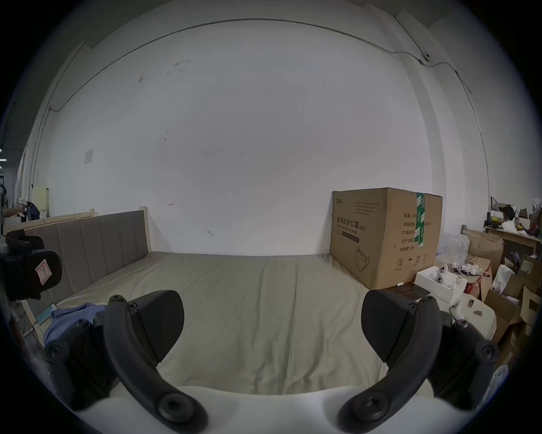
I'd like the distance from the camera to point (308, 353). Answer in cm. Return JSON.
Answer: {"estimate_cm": 33.7}
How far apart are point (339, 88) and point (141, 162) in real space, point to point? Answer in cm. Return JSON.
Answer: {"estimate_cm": 187.2}
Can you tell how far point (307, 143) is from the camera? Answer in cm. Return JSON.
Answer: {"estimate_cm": 111.3}
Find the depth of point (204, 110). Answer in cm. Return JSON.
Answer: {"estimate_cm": 104.1}
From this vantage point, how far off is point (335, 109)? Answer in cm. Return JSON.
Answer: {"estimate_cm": 107.4}
